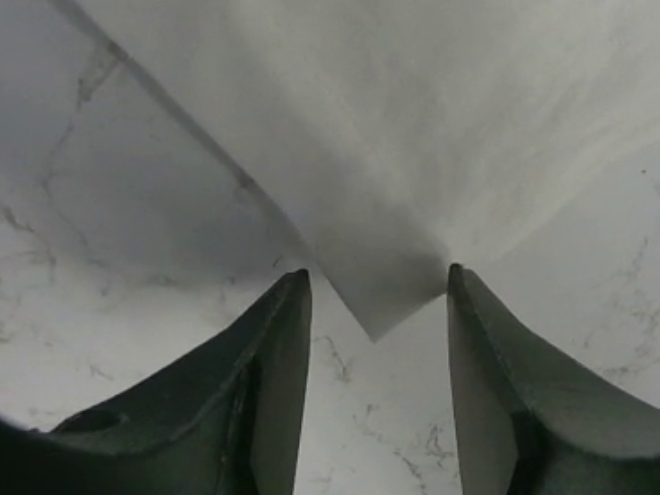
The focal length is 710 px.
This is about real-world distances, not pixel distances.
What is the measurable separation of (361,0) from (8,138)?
0.064 meters

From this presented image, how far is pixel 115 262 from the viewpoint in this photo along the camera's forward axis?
14.5 cm

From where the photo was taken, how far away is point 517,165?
0.152 m

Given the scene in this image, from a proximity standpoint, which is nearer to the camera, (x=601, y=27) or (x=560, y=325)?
(x=601, y=27)

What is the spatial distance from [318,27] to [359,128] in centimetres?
2.3

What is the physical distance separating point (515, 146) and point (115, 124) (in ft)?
0.265

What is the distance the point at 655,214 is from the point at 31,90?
0.482 feet

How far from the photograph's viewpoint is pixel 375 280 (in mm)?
161

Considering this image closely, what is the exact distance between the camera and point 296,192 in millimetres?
141

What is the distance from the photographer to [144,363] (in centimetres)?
16.7

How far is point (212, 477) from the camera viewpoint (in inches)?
2.77

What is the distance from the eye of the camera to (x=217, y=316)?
16.2 cm

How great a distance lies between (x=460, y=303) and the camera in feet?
0.407

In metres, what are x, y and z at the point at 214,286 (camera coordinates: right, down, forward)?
(-0.025, 0.008, 0.156)

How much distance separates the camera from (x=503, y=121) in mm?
143

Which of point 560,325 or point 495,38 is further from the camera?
point 560,325

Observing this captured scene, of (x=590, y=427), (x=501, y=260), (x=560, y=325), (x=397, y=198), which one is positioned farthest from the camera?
(x=560, y=325)

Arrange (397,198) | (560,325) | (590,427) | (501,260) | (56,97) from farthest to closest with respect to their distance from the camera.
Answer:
(560,325)
(501,260)
(397,198)
(56,97)
(590,427)

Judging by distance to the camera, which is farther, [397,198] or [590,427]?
[397,198]

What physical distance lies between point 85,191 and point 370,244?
0.059 m

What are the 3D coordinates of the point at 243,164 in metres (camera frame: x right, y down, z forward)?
(-0.016, -0.016, 0.135)

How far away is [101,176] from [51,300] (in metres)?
0.033

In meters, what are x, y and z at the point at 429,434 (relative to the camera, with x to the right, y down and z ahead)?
(0.031, 0.058, 0.221)
